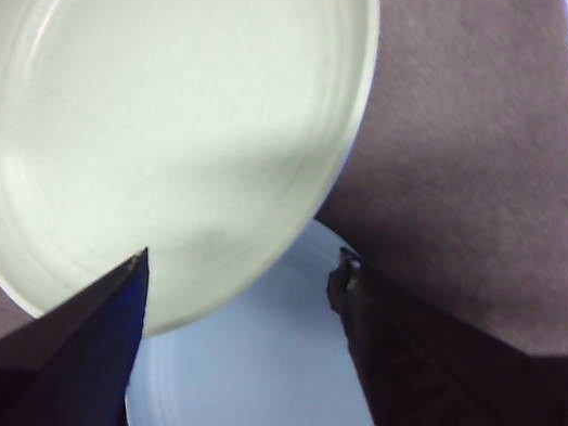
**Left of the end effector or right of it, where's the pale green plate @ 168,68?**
left

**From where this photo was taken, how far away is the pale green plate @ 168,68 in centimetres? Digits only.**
23.0

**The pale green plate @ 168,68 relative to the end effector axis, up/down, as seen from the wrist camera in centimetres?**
up: 3.4

